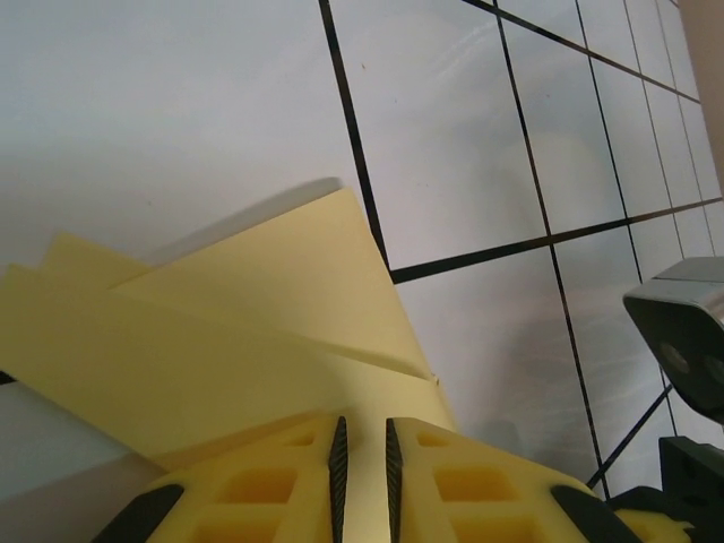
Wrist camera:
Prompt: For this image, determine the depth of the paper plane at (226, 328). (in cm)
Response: around 9.0 centimetres

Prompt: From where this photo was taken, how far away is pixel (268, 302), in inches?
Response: around 3.8 inches

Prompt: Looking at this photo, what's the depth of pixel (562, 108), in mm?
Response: around 219 millimetres

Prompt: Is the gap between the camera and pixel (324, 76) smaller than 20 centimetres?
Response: yes

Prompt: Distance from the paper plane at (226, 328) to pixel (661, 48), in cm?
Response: around 44.9 centimetres

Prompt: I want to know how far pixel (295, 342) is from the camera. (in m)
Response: around 0.099 metres

